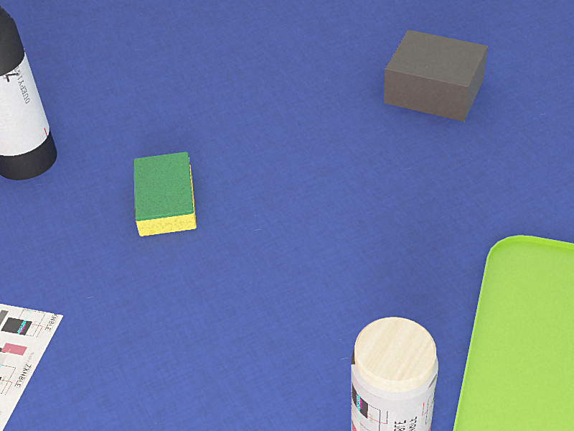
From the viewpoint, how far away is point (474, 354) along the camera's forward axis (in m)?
0.852

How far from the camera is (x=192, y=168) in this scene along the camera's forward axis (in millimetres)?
1059

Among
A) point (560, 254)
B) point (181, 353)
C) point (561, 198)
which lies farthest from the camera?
point (561, 198)

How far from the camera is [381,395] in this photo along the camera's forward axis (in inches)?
26.91

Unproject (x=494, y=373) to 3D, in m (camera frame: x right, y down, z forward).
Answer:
(0.196, 0.150, 0.836)

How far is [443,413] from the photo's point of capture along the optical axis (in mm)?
813

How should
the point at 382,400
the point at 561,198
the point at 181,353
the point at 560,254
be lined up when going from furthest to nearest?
the point at 561,198 → the point at 560,254 → the point at 181,353 → the point at 382,400

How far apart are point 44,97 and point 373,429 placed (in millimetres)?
680

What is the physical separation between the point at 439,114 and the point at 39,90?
52.7 centimetres

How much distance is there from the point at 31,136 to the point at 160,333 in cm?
30.1

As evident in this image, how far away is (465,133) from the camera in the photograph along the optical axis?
107.5 centimetres

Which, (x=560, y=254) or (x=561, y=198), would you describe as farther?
(x=561, y=198)

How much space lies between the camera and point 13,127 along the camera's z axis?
3.293ft

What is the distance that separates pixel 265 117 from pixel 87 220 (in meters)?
0.261

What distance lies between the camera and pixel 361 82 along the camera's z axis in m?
1.154

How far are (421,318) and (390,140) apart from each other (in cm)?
26.9

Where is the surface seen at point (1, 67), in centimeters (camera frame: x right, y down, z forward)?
(-30.7, -15.9, 94.8)

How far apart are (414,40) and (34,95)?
1.545 feet

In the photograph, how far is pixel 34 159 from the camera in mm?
1046

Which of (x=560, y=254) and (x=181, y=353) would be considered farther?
(x=560, y=254)

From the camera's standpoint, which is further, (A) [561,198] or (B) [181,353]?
(A) [561,198]

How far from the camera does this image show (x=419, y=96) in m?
1.091

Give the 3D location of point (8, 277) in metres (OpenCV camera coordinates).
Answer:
(-0.300, 0.067, 0.955)
